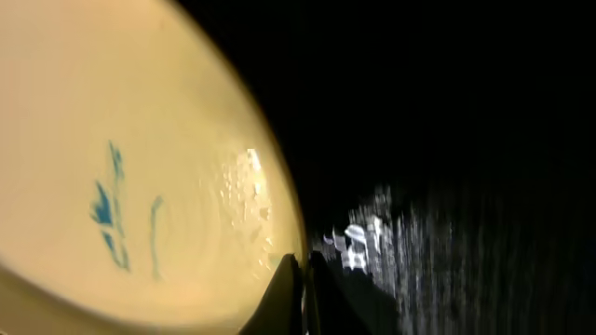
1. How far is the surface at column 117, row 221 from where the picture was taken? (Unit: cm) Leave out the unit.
12.0
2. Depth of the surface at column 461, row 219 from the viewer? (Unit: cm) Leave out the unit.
9.4
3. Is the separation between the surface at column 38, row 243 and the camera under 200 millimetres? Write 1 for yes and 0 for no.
1
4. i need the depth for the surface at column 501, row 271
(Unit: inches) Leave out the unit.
3.9
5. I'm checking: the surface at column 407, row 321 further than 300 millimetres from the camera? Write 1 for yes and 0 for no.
0
